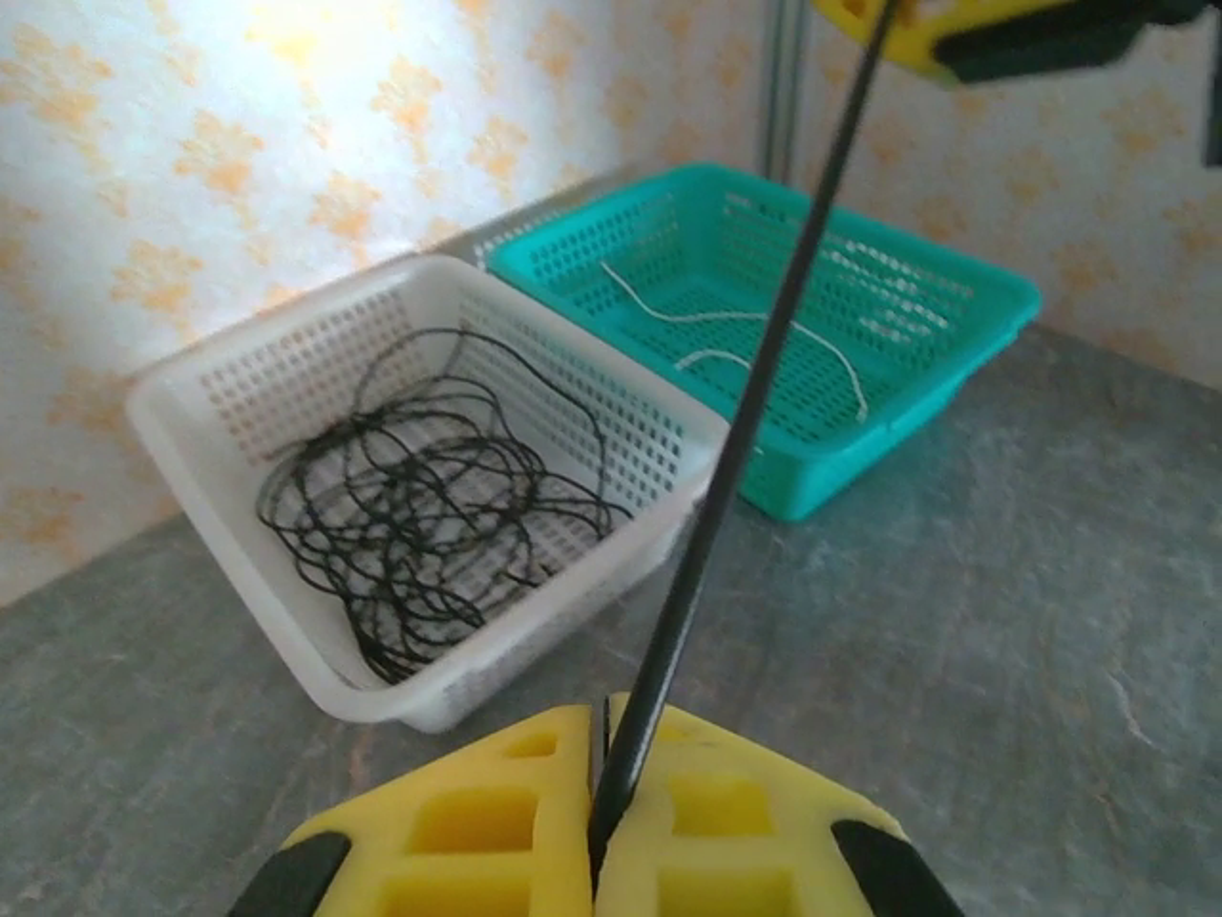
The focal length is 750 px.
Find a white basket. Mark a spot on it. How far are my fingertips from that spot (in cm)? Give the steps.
Where the fingertips would meet: at (611, 738), depth ≈ 9.4 cm
White basket: at (193, 409), depth ≈ 53.1 cm
Forward = object depth − fingertip depth = 53.1 − 9.4 = 43.7 cm
Right of the fingertips ≈ -29.1 cm
Down from the fingertips ≈ -7.1 cm
Distance = √(forward² + right² + down²) = √(43.7² + (-29.1)² + (-7.1)²) = 53.0 cm
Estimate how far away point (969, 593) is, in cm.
46.9
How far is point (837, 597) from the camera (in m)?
0.473
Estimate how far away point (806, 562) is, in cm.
49.4
